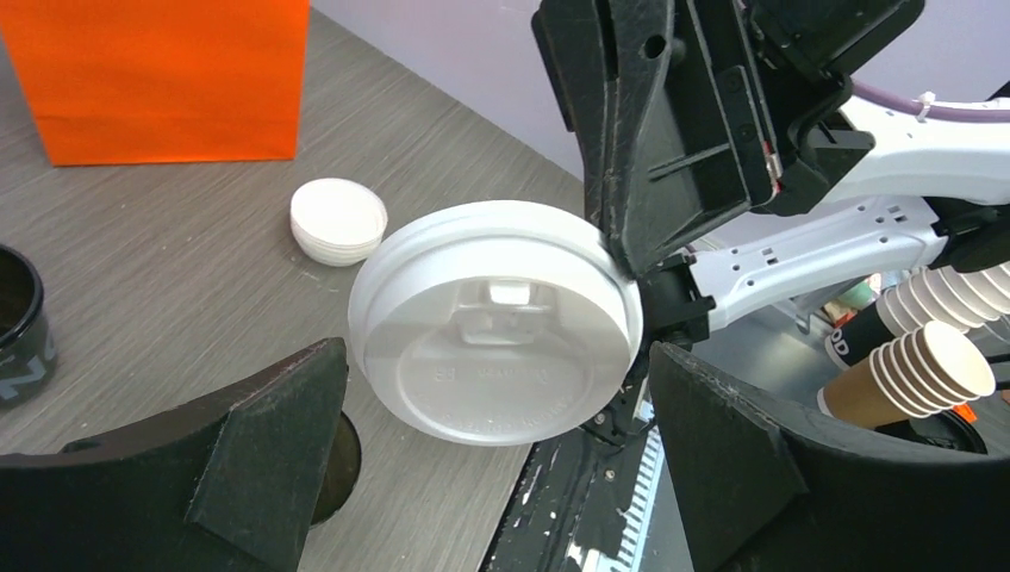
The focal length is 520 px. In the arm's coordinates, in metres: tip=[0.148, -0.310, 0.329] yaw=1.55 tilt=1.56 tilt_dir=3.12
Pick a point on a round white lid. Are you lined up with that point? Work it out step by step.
Round white lid: pixel (496, 309)
Where the gripper would land, going straight down: (496, 350)
Error right in the picture ≈ -0.008 m
Error up in the picture ≈ -0.001 m
Picture right, in the arm's axes = (cos(yaw), sin(yaw)) = (cos(1.55), sin(1.55)) = (0.021, 1.000)
Picture up, in the arm's axes = (-sin(yaw), cos(yaw)) = (-1.000, 0.021)
Move = error right × picture right + error up × picture up = -0.008 × (0.021, 1.000) + (-0.001) × (-1.000, 0.021) = (0.001, -0.008) m
Goal = tip + move = (0.148, -0.310) + (0.001, -0.008) = (0.149, -0.318) m
Distance to move = √(0.001² + (-0.008)²) = 0.008 m
Lined up (within 0.02 m)? 0.008 < 0.02, so yes
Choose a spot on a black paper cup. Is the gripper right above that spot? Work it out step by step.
Black paper cup: pixel (26, 336)
Where the gripper would land, going straight down: (496, 350)
Error right in the picture ≈ -0.219 m
Error up in the picture ≈ 0.089 m
Picture right, in the arm's axes = (cos(yaw), sin(yaw)) = (cos(1.55), sin(1.55)) = (0.021, 1.000)
Picture up, in the arm's axes = (-sin(yaw), cos(yaw)) = (-1.000, 0.021)
Move = error right × picture right + error up × picture up = -0.219 × (0.021, 1.000) + 0.089 × (-1.000, 0.021) = (-0.094, -0.217) m
Goal = tip + move = (0.148, -0.310) + (-0.094, -0.217) = (0.054, -0.527) m
Distance to move = √((-0.094)² + (-0.217)²) = 0.236 m
Lined up (within 0.02 m)? 0.236 ≥ 0.02, so no
